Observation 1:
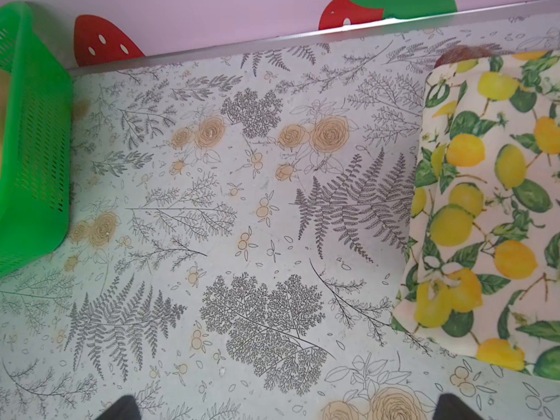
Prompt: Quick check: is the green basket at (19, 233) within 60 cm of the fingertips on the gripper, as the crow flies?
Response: Yes

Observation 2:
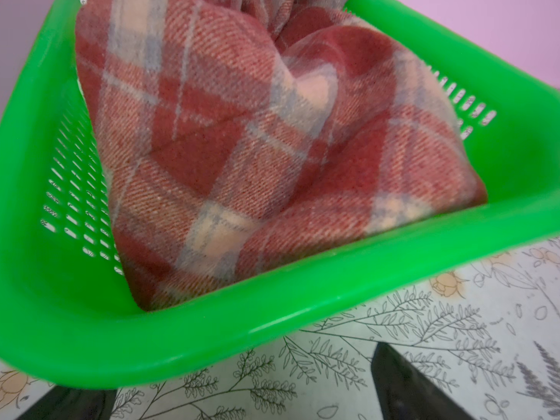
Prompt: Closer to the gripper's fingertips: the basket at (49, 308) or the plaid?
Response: The basket

